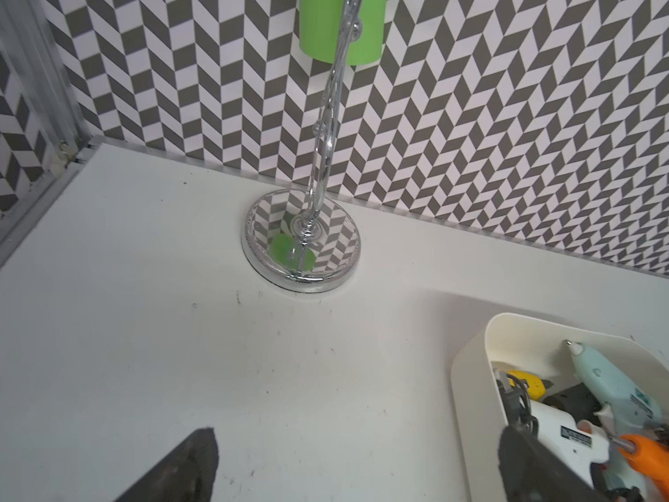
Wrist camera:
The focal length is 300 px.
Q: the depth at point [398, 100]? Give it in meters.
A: 0.399 m
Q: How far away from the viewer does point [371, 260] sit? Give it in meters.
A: 0.418 m
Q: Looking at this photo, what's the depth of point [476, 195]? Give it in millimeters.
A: 510 mm
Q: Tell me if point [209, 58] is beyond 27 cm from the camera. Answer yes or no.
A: yes
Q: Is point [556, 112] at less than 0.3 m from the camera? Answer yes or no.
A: no
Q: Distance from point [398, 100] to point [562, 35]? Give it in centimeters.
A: 19.1 cm
